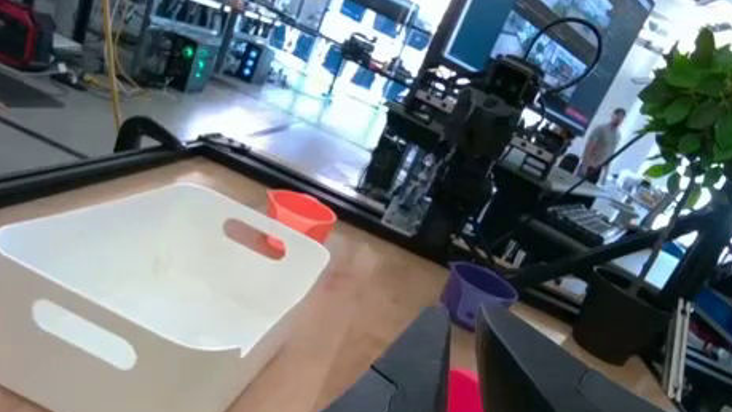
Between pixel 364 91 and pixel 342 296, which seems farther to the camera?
pixel 364 91

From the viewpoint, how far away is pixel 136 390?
0.267m

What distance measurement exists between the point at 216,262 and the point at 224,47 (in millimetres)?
5437

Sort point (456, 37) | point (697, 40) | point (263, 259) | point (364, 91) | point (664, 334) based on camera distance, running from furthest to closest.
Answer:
point (364, 91)
point (456, 37)
point (664, 334)
point (697, 40)
point (263, 259)

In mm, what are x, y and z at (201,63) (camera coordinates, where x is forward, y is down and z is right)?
(5397, -1414, -1622)

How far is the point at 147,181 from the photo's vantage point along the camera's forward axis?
62.5 cm

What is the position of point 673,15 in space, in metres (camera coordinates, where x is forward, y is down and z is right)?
(3.873, -1.477, 2.380)

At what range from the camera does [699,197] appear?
61.8 centimetres

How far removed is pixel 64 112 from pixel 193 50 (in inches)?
80.93

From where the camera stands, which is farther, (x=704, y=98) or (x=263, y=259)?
(x=704, y=98)

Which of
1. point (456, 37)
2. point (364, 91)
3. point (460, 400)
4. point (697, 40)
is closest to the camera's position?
point (460, 400)

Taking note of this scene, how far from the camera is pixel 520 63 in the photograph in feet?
1.994

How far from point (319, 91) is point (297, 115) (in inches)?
12.91

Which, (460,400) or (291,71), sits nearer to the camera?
(460,400)

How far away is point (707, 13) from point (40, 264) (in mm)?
4715

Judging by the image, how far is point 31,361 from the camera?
0.280 meters

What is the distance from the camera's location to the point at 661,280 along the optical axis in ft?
2.406

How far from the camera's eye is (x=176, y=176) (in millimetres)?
669

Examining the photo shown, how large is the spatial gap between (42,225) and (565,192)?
3.353 ft

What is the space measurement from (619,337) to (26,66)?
435.8cm

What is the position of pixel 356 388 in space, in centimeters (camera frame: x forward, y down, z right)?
(6.7, 2.4, -0.1)

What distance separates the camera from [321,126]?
5.227m

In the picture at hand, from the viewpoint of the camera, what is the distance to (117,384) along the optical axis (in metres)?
0.269
